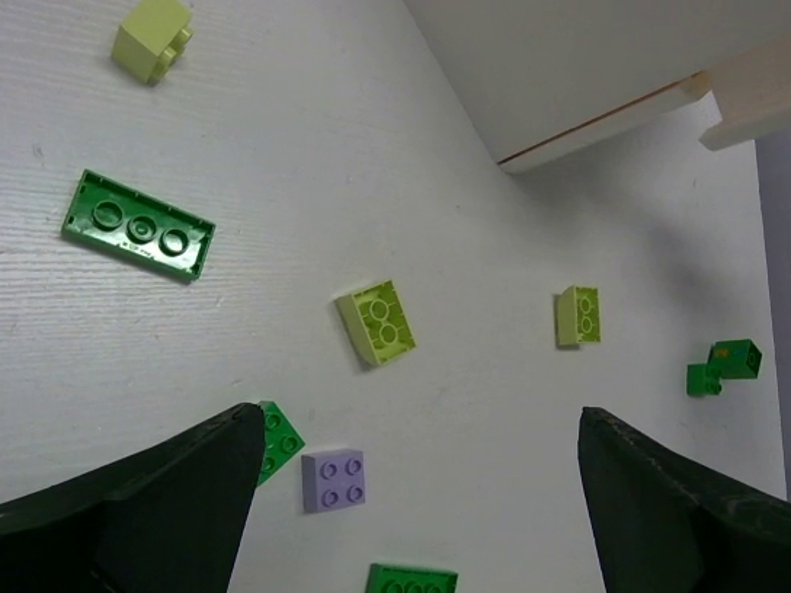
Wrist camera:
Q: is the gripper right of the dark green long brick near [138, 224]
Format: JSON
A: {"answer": true}
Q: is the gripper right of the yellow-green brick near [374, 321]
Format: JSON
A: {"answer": true}
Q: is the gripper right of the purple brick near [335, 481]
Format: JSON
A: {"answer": true}
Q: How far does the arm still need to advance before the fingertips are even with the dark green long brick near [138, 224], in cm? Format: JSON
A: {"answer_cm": 14.8}
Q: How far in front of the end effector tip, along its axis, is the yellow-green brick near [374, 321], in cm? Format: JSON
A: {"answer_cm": 15.9}
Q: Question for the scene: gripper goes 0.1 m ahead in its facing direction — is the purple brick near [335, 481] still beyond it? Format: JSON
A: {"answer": false}
